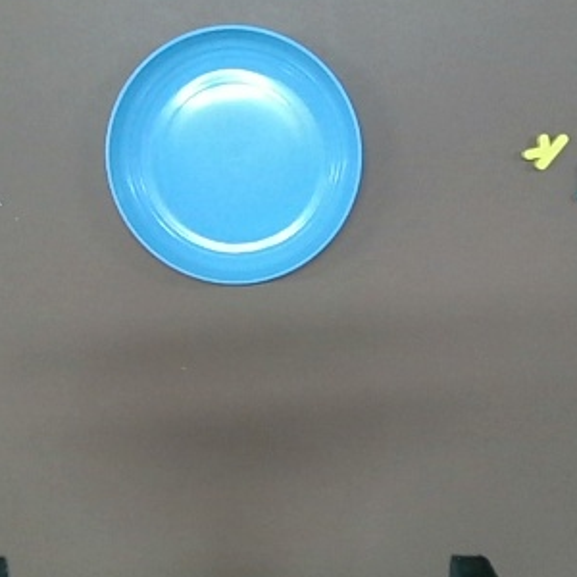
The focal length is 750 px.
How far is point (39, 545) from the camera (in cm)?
66.9
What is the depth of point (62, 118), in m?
0.591
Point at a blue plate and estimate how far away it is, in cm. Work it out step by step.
Pixel: (231, 137)
Edge pixels: (143, 63), (324, 244)
Span in pixels = √((324 - 143)² + (244 - 63)²) = 256 px
Real span ≈ 19.6 cm
Depth = focal length × real span / span in pixels = 750 × 19.6 / 256 = 57.4 cm
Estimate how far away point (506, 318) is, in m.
0.628
